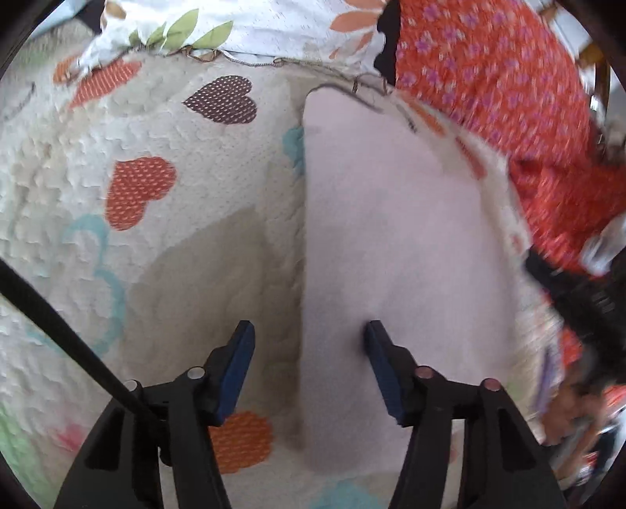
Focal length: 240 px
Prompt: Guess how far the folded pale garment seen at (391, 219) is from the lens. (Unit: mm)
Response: About 169 mm

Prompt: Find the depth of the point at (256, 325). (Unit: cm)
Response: About 13.7 cm

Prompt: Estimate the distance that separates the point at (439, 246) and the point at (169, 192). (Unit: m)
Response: About 0.214 m

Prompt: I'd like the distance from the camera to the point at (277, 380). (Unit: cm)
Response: About 13.0 cm

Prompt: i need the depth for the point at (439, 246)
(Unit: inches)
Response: About 7.1 in

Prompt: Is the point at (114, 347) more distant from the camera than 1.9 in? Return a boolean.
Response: True

